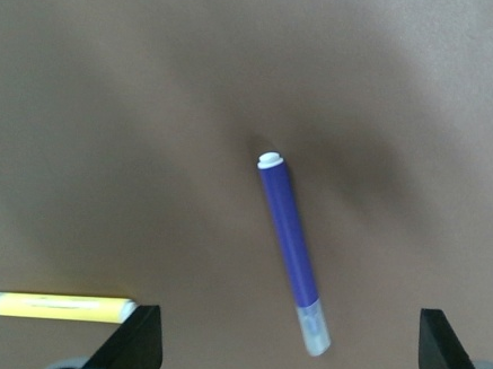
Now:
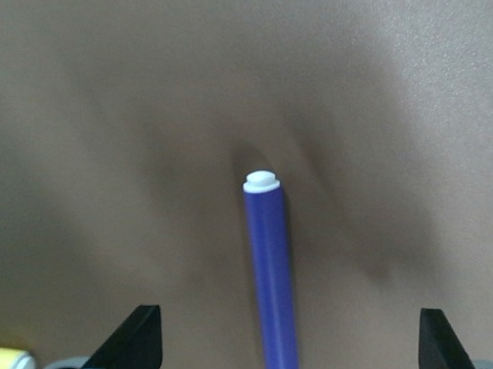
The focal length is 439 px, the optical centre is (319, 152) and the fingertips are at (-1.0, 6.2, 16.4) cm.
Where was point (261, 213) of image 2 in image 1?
[272, 183]
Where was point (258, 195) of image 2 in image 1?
[268, 170]
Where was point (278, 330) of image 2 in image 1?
[296, 262]
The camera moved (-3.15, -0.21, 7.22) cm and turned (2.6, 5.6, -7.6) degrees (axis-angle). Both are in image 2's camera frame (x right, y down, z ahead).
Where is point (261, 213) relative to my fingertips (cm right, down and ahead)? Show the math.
Same point in image 1: (272, 183)
Lens distortion: small
Corrected for the turn = (272, 183) rotated by (-2.6, -5.6, 7.6) degrees = (223, 194)
Parallax in x = 223 - 261 = -38 px
Pixels from centre = 223 - 319 = -96 px
Depth = (focal length * move right - pixels from centre * move ahead) / parallax = (439 * (-3.15) - (-96) * 7.22) / (-38) = (-1382.85 - (-693.12)) / (-38) = -689.73 / (-38) = 18.2 cm
Right of the camera = (x - centre x) * depth / focal length = (261 - 319) * 18.2 / 439 = -2.4 cm
Down from the camera = (y - centre y) * depth / focal length = (213 - 152) * 18.2 / 439 = 2.5 cm
From the fingertips = (right, down, depth) - fingertips = (-2.4, 2.5, 18.2) - (-1.0, 6.2, 16.4) = (-1.4, -3.7, 1.8) cm
Would the fingertips close on that exact spot? no
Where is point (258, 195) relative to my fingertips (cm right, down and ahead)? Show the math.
Same point in image 1: (268, 170)
Lens distortion: small
Corrected for the turn = (268, 170) rotated by (-2.6, -5.6, 7.6) degrees = (220, 181)
Parallax in x = 220 - 258 = -38 px
Pixels from centre = 220 - 319 = -99 px
Depth = (focal length * move right - pixels from centre * move ahead) / parallax = (439 * (-3.15) - (-99) * 7.22) / (-38) = (-1382.85 - (-714.78)) / (-38) = -668.07 / (-38) = 17.6 cm
Right of the camera = (x - centre x) * depth / focal length = (258 - 319) * 17.6 / 439 = -2.4 cm
Down from the camera = (y - centre y) * depth / focal length = (195 - 152) * 17.6 / 439 = 1.7 cm
From the fingertips = (right, down, depth) - fingertips = (-2.4, 1.7, 17.6) - (-1.0, 6.2, 16.4) = (-1.4, -4.5, 1.2) cm
Would the fingertips close on that exact spot? no
